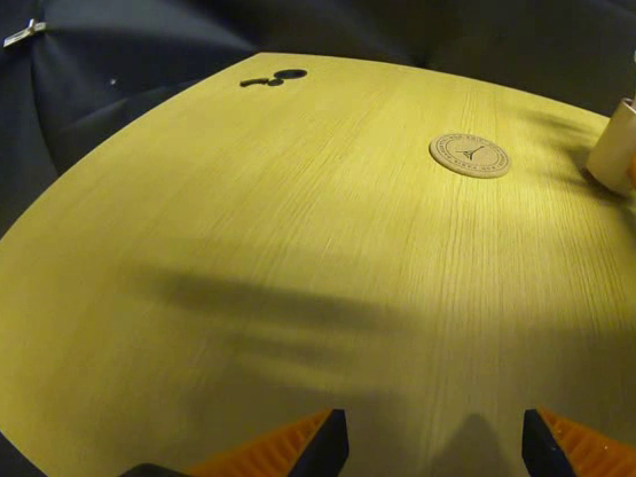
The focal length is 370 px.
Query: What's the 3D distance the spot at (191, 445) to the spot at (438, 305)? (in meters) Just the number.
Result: 0.182
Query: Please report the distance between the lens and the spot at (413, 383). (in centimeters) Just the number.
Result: 18.4
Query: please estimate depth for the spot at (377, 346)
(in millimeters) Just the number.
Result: 205
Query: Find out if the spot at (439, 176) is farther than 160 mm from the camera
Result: yes
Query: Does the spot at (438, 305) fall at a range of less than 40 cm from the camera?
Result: yes
